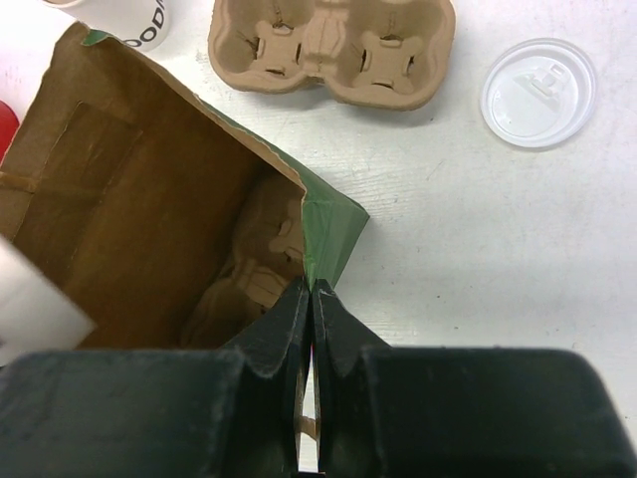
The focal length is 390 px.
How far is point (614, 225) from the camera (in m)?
0.340
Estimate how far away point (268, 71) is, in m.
0.389
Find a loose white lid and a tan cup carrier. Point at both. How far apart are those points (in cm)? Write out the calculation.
Loose white lid: pixel (538, 93), depth ≈ 34.6 cm
Tan cup carrier: pixel (249, 279), depth ≈ 35.4 cm
Gap across the image ≈ 30.8 cm
Depth gap = 35.4 - 34.6 = 0.8 cm
Straight-line distance = √(gap across the image² + depth gap²) = √(30.8² + 0.8²) = 30.8 cm
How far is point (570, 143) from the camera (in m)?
0.347
